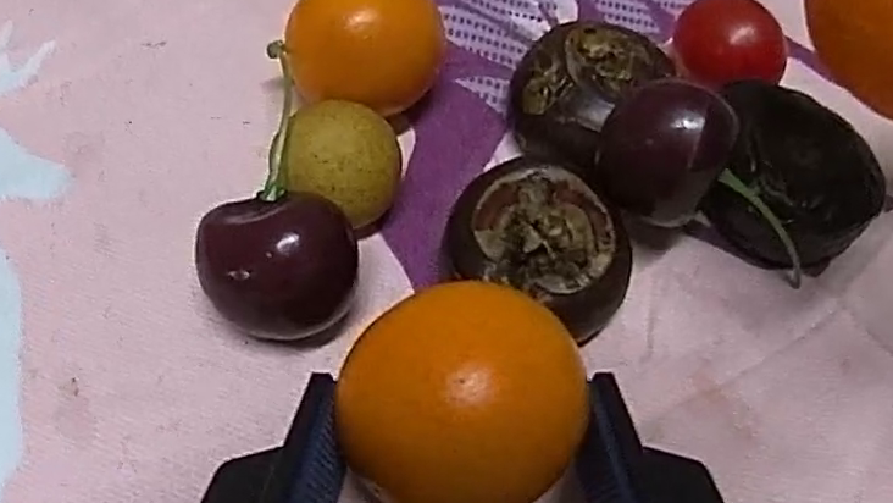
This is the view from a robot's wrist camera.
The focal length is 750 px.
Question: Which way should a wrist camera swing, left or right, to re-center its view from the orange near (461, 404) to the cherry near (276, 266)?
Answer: left

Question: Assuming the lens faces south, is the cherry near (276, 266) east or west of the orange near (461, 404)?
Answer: east

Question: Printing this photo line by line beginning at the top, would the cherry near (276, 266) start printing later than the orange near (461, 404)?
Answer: no

